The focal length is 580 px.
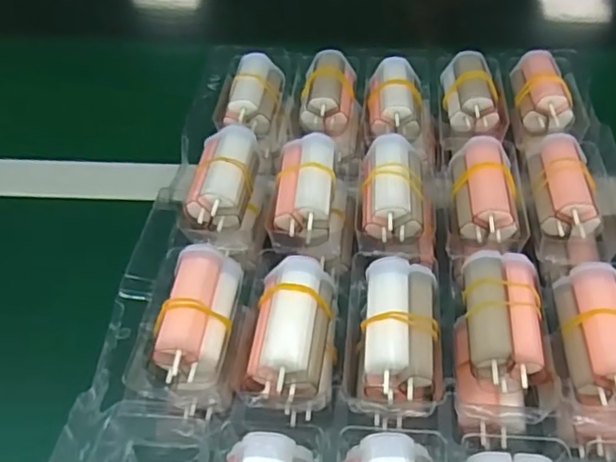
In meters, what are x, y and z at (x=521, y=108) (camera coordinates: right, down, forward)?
(0.149, -0.086, 0.399)

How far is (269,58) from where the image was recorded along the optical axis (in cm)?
44.6

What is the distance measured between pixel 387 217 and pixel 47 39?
1469mm

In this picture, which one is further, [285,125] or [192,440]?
[285,125]

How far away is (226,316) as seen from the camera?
0.302 m

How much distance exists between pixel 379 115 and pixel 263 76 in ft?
0.306

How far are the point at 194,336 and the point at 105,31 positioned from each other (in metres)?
1.499

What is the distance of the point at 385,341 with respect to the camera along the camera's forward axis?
0.269 m

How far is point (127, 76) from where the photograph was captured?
164.5 centimetres

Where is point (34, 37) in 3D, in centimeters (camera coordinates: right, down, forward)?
(-68.7, -48.7, 151.0)

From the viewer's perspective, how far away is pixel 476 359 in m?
0.270

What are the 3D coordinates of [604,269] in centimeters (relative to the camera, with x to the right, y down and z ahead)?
(15.2, 2.0, 28.9)

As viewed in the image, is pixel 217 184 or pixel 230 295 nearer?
pixel 230 295

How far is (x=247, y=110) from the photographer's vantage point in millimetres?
405

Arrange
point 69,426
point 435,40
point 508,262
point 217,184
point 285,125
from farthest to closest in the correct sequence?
point 435,40 > point 285,125 > point 217,184 > point 508,262 > point 69,426

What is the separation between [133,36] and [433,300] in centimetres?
155.2

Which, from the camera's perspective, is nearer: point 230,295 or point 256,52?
point 230,295

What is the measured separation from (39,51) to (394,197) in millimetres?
1468

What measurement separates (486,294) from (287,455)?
0.123m

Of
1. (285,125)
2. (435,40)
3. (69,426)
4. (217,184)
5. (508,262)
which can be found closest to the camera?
(69,426)

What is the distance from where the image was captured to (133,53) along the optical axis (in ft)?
5.346

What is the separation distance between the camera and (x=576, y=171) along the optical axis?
1.087 ft

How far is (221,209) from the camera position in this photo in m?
0.343
